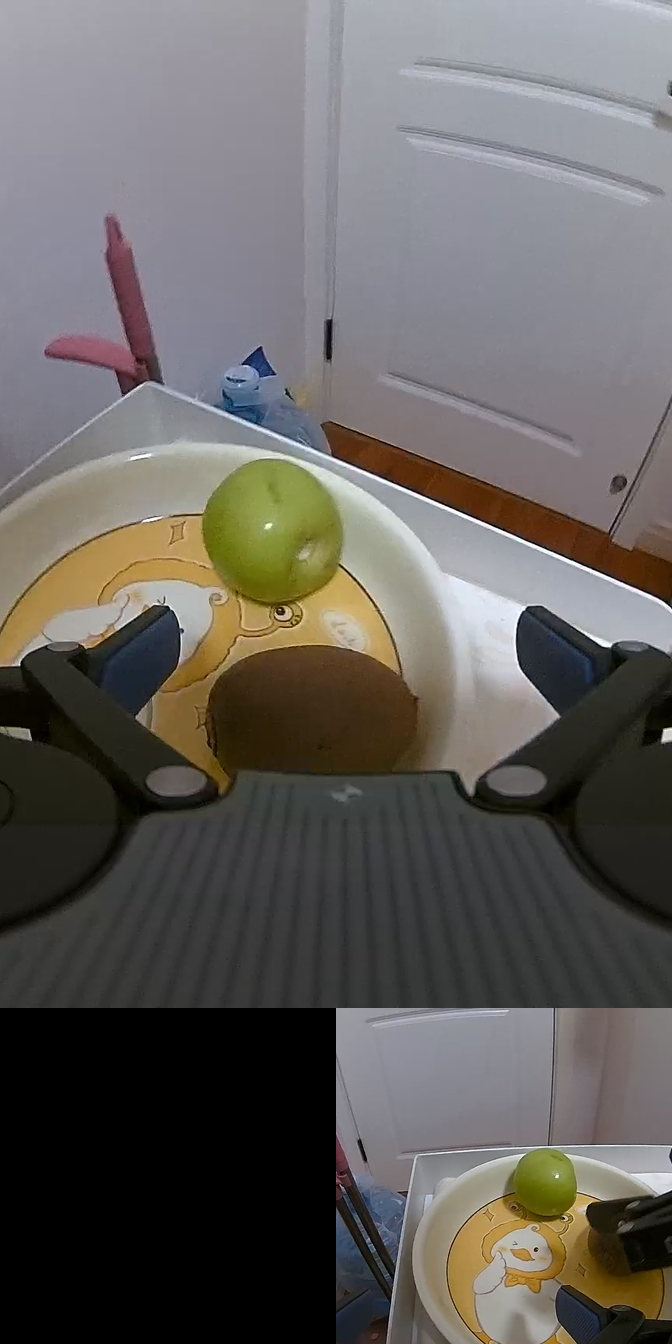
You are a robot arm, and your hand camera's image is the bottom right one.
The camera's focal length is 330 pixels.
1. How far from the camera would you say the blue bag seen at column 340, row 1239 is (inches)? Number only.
32.2
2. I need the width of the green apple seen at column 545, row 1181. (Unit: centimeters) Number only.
5.1
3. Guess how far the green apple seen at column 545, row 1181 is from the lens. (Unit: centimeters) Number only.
23.4
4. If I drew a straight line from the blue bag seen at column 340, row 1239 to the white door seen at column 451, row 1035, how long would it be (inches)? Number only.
28.6
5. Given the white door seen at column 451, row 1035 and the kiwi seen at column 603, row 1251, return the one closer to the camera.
kiwi
